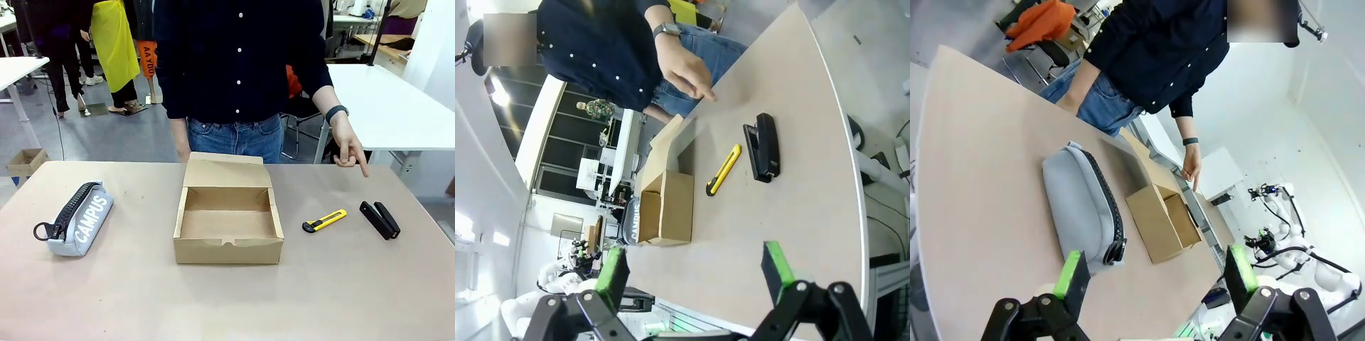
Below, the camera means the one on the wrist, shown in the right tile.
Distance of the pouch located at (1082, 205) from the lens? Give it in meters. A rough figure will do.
0.37m
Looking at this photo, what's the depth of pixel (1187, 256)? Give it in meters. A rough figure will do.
0.84m
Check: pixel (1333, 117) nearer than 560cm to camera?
Yes
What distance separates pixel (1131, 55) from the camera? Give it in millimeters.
707mm
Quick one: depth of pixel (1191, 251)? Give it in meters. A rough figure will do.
0.90m
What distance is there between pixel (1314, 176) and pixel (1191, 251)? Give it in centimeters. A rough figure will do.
312cm
